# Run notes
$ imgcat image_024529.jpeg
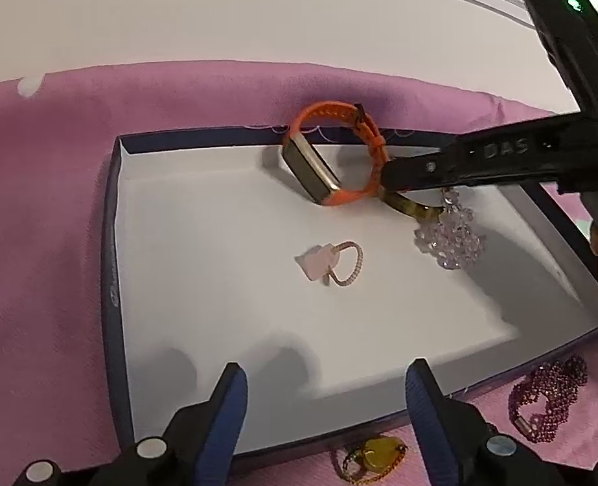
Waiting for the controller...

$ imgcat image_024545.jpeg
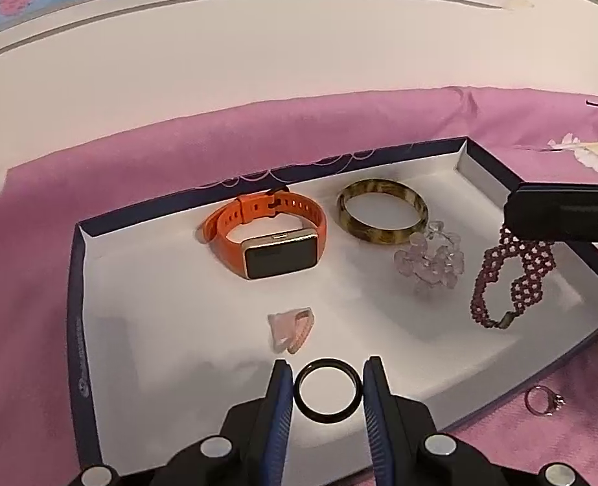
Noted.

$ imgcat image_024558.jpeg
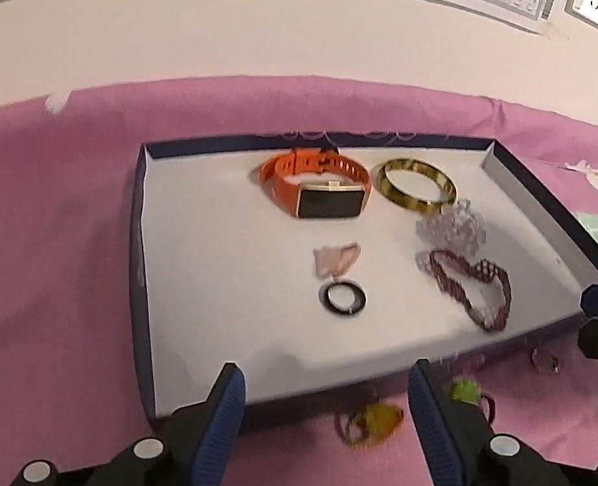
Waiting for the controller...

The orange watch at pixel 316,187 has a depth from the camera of 23.7 cm.
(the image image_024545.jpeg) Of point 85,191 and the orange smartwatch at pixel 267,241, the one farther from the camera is point 85,191.
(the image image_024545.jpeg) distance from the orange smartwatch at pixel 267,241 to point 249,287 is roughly 2.8 cm
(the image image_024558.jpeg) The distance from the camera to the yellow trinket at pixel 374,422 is 15.1 cm.
